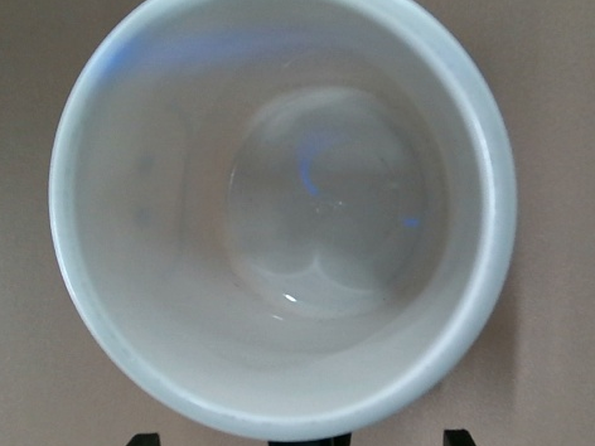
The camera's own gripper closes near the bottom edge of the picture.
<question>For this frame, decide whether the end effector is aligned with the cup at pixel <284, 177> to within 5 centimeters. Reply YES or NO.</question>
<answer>NO</answer>
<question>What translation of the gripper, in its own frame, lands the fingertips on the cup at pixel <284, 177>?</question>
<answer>0.8 centimeters left / 8.9 centimeters up / 2.8 centimeters forward</answer>
